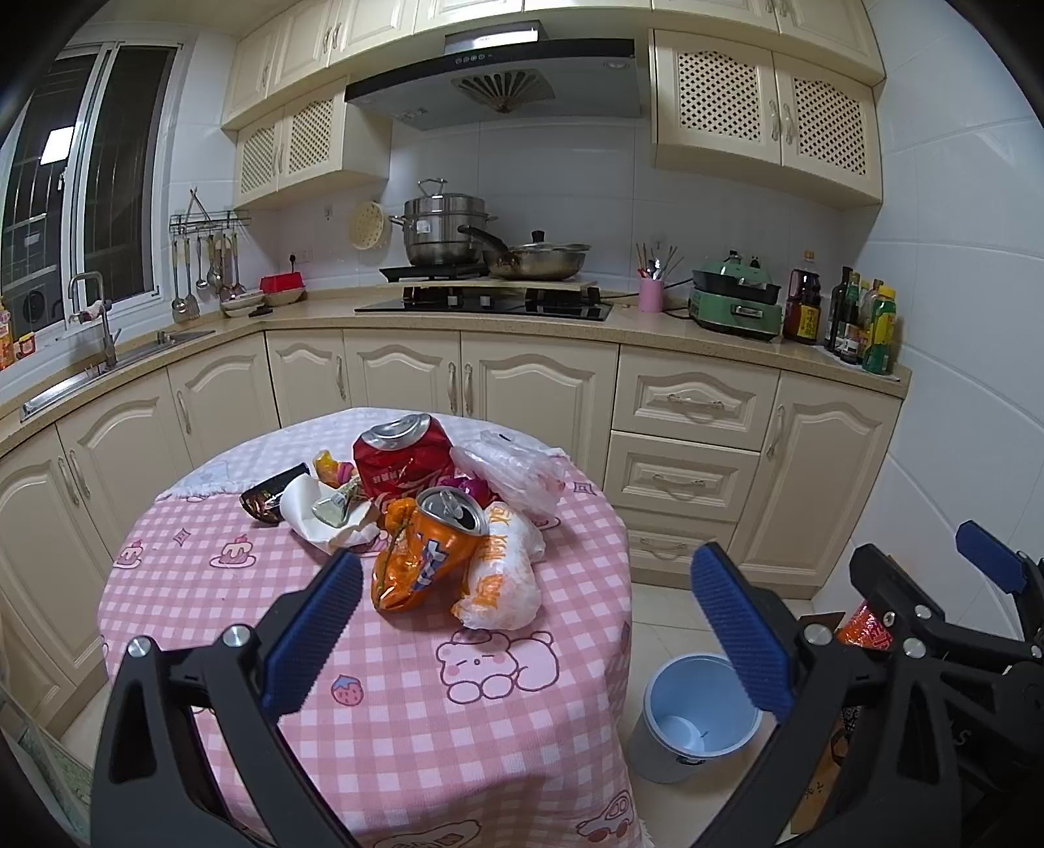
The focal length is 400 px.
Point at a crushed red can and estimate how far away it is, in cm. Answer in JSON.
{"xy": [400, 457], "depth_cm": 36.3}
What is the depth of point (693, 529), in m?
1.06
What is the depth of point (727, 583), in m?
0.09
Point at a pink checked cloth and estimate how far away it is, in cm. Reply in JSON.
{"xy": [408, 734], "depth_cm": 18.4}
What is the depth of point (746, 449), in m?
0.92
